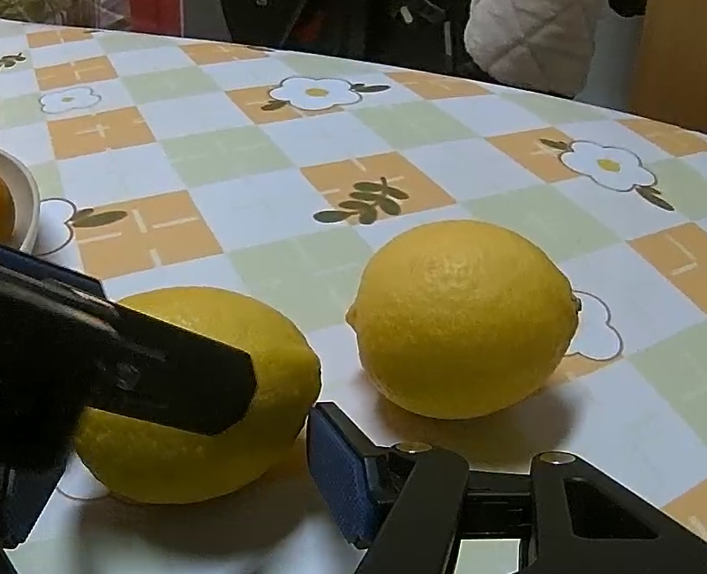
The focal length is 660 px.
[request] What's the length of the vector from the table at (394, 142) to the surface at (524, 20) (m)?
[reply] In the real scene, the table at (394, 142) and the surface at (524, 20) are separated by 0.466 m, point to point.
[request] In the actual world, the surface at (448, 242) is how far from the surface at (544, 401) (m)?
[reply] The surface at (448, 242) and the surface at (544, 401) sit about 0.067 m from each other.
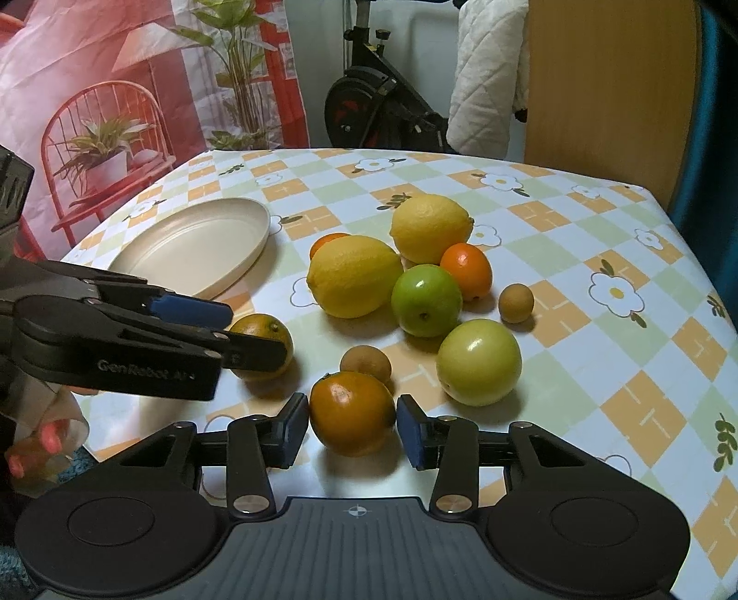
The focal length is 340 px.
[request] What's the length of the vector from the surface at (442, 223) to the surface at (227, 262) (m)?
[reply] In the real scene, the surface at (442, 223) and the surface at (227, 262) are separated by 0.203 m, point to point.
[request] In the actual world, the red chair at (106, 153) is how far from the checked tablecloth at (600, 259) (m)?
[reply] The red chair at (106, 153) and the checked tablecloth at (600, 259) sit about 1.178 m from each other.
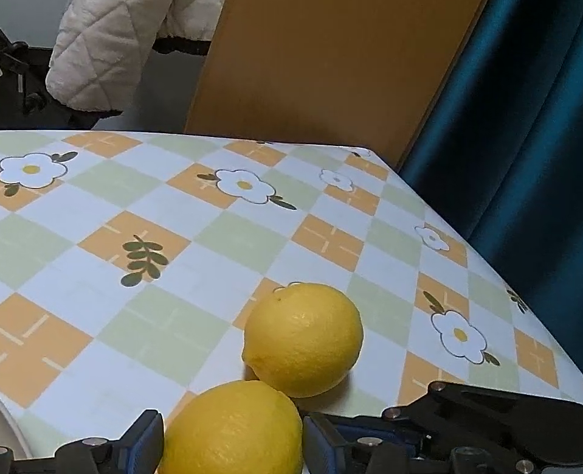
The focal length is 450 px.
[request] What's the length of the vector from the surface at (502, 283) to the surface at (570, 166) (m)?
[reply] In the real scene, the surface at (502, 283) and the surface at (570, 166) are separated by 0.193 m, point to point.
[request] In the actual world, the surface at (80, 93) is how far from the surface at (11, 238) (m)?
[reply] The surface at (80, 93) and the surface at (11, 238) sit about 0.524 m from each other.
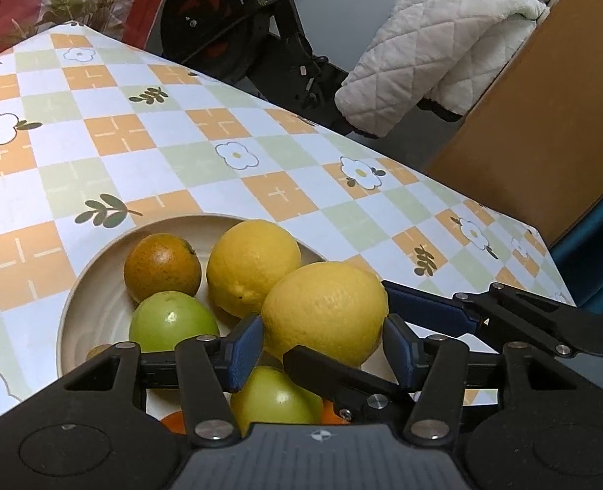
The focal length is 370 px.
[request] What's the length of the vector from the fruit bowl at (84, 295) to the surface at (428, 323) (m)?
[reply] In the real scene, the fruit bowl at (84, 295) and the surface at (428, 323) are separated by 0.181 m, point to point.
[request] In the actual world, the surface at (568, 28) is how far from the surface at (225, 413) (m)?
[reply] The surface at (568, 28) and the surface at (225, 413) sit about 0.730 m from each other.
